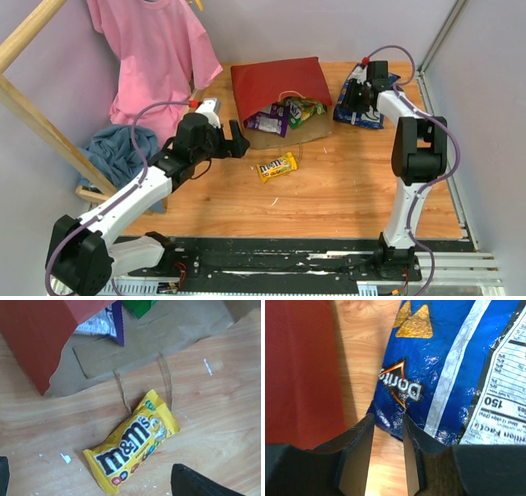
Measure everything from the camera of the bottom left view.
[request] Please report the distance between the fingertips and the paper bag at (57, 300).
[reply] It measures 98 mm.
